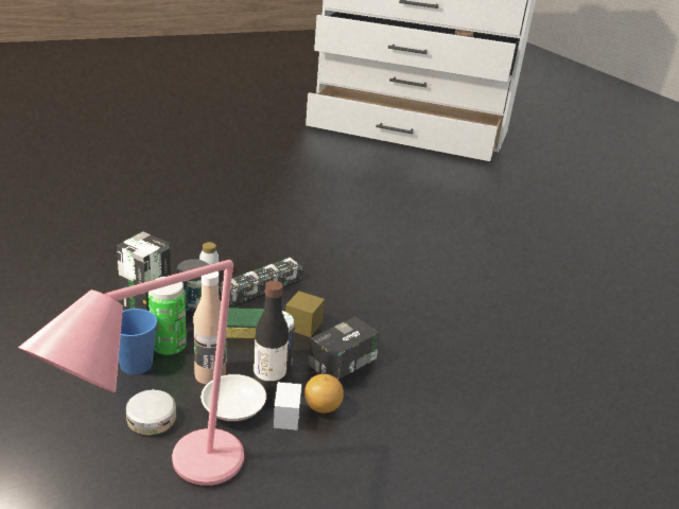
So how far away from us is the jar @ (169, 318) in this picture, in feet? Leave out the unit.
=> 4.5
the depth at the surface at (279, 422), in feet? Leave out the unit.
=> 4.1
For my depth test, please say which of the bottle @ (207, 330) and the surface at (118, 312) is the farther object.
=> bottle @ (207, 330)
